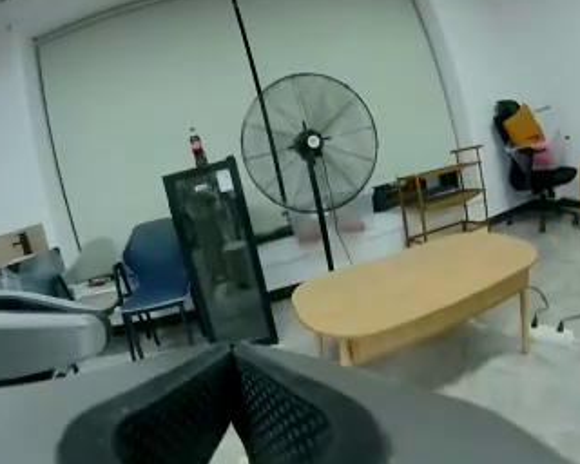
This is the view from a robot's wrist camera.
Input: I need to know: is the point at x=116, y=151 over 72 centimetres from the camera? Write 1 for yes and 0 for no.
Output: 1
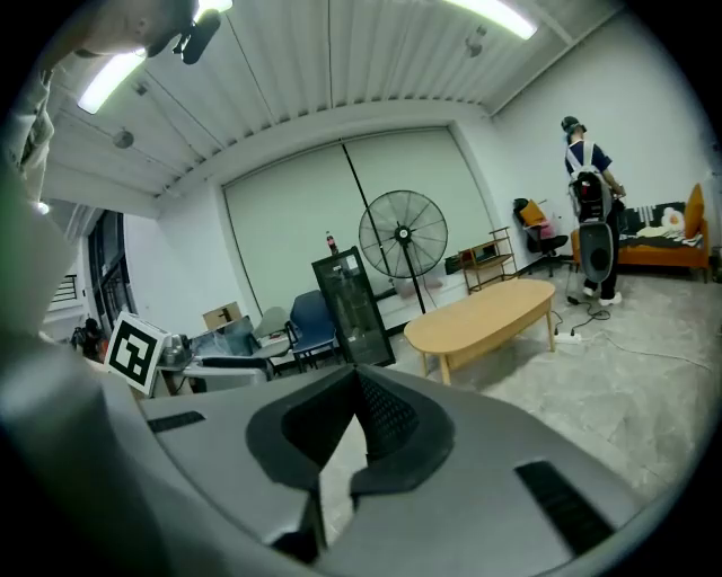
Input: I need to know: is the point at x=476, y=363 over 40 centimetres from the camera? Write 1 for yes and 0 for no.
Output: 1
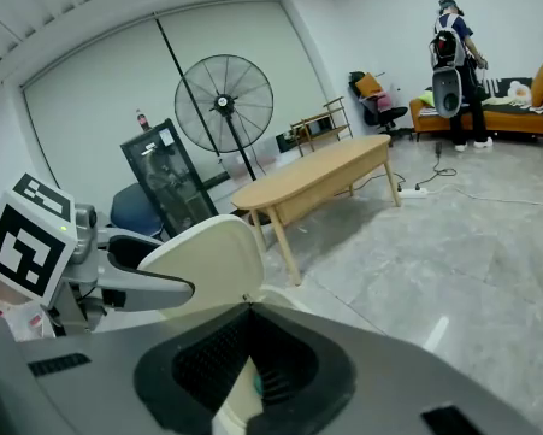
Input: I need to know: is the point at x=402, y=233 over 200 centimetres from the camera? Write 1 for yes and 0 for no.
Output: 0
